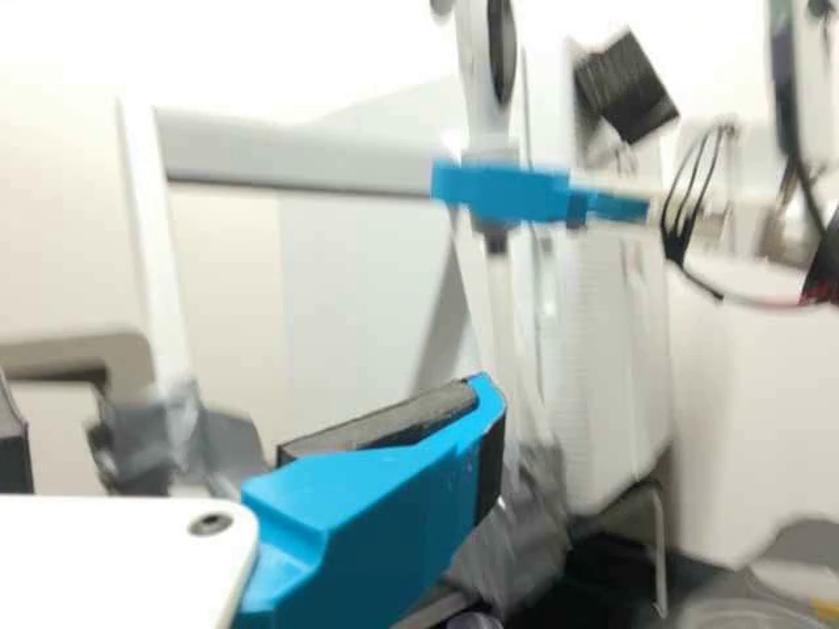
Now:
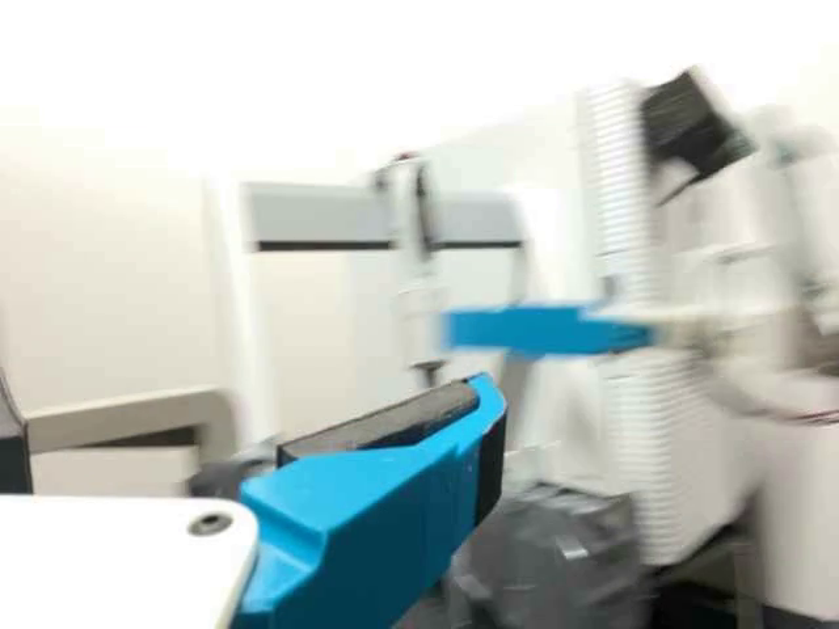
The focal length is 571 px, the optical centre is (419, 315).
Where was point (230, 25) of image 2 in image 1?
out of view
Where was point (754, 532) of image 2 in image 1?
[667, 486]
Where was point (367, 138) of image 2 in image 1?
[301, 91]
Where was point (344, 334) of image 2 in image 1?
[274, 294]
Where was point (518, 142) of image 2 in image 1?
[455, 93]
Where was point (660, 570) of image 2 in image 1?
[576, 522]
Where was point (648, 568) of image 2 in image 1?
[566, 519]
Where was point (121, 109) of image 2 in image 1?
[26, 41]
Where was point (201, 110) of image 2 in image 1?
[117, 48]
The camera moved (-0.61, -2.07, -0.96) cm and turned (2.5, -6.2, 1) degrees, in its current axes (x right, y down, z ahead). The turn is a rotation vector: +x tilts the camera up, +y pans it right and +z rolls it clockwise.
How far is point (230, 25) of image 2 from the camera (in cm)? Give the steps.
In image 1: out of view, so can't triangulate
Depth ≈ 91.9 cm
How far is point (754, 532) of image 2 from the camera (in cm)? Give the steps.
In image 1: (667, 486)
Lens distortion: small
Without the rotation = (667, 486) rotated by (-2.5, 6.2, -1) degrees = (752, 519)
Parallax in y = 519 - 532 = -13 px
Pixels from centre = 519 - 315 = 204 px
Depth = (focal length * move down - pixels from centre * move ahead) / parallax = (571 * (-2.07) - 204 * (-0.96)) / (-13) = (-1181.97 - (-195.84)) / (-13) = -986.13 / (-13) = 75.9 cm
